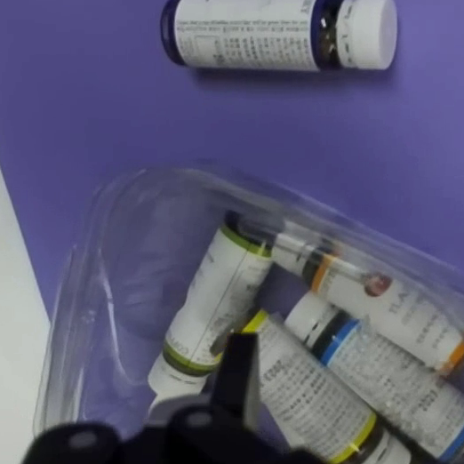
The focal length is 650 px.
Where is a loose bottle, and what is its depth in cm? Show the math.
Location: (277, 32)
Opposite edges: (161, 32), (397, 32)
Span in pixels = 397 - 161 = 236 px
Actual span ≈ 8.0 cm
Depth = focal length × actual span / span in pixels = 650 × 8.0 / 236 = 22.0 cm
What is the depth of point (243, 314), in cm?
24.8
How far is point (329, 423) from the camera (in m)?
0.22
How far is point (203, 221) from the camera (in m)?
0.24
